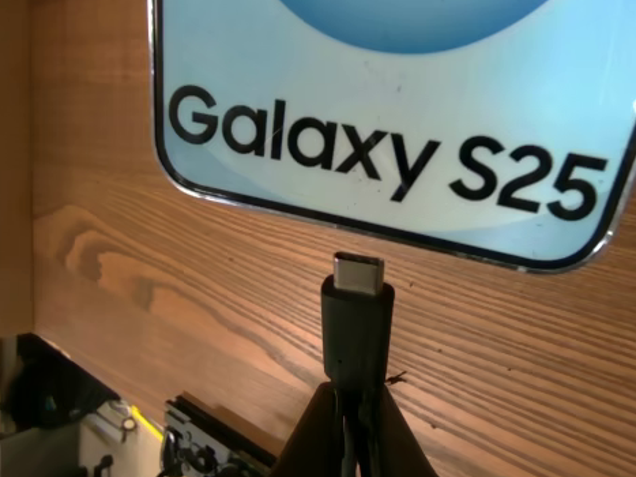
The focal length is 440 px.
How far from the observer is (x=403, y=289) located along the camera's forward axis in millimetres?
338

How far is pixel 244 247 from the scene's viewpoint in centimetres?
44.1

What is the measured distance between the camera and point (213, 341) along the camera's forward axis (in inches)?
19.09

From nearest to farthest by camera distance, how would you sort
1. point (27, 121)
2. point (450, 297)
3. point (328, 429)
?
point (328, 429) < point (450, 297) < point (27, 121)

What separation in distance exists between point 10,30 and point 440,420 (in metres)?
0.759

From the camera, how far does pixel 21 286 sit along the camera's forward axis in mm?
746

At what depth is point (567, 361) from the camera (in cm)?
26.9

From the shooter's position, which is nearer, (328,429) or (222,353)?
(328,429)

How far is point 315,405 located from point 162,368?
0.520 m

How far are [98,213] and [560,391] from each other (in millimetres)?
573

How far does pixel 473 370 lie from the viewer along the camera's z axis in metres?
0.308

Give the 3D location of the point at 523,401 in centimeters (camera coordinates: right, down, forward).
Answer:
(14.0, 11.1, 28.7)

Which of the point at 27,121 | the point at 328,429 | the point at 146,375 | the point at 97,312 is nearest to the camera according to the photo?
the point at 328,429

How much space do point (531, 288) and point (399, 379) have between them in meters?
0.128

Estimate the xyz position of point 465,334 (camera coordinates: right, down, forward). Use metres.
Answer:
(0.106, 0.069, 0.310)

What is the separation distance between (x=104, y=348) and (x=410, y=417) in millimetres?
465

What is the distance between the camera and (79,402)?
1930mm

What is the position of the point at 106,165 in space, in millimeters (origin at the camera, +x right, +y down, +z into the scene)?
(-268, -93, 586)

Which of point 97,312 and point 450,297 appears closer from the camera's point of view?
point 450,297

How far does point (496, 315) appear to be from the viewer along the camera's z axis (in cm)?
29.5

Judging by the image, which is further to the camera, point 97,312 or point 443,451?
point 97,312

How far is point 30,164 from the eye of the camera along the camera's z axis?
0.715 m

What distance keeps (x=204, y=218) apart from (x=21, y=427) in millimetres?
2055
